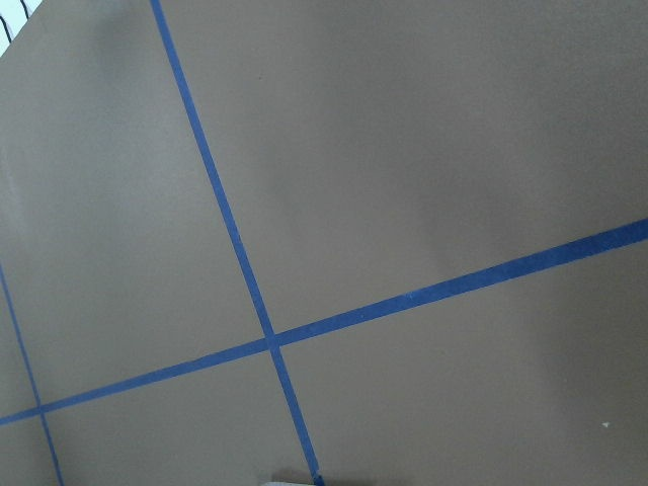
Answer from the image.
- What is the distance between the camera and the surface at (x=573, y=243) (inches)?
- 9.8 inches
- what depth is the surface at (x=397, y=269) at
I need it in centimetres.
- 30.4 centimetres
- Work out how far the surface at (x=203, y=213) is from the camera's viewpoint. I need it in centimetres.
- 39.3 centimetres
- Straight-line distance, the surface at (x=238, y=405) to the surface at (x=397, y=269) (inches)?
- 7.5 inches
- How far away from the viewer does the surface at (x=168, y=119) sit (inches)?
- 15.9 inches
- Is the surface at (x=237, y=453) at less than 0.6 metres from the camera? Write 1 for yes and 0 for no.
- 1
